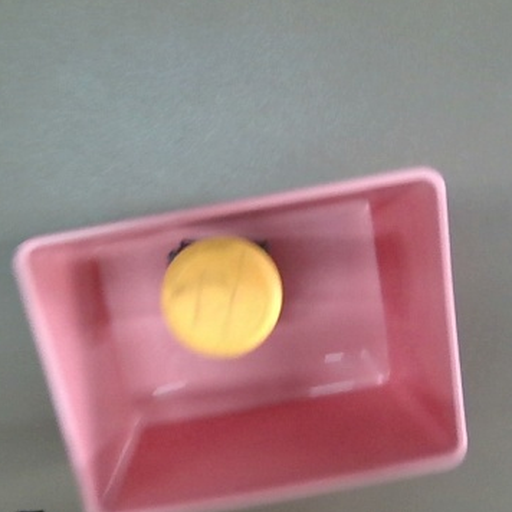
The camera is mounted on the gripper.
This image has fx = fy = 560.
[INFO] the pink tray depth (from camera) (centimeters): 22
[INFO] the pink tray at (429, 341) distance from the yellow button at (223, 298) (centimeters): 9
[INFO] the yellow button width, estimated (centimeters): 4
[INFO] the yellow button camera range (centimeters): 18
